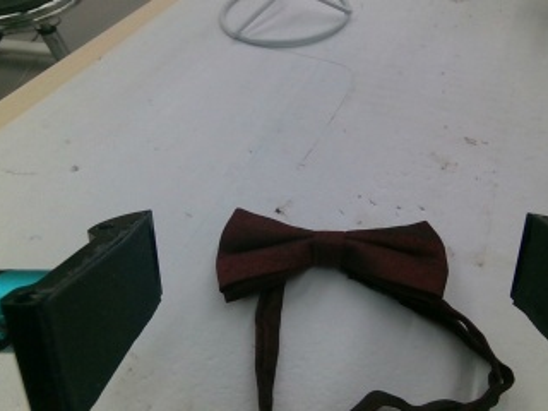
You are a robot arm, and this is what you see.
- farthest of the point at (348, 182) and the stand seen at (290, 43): stand seen at (290, 43)
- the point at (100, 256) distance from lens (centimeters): 7.0
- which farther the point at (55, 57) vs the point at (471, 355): point at (55, 57)
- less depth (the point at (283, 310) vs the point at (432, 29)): point at (283, 310)
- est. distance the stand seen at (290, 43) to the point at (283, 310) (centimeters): 26.2
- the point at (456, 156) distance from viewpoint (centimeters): 25.0
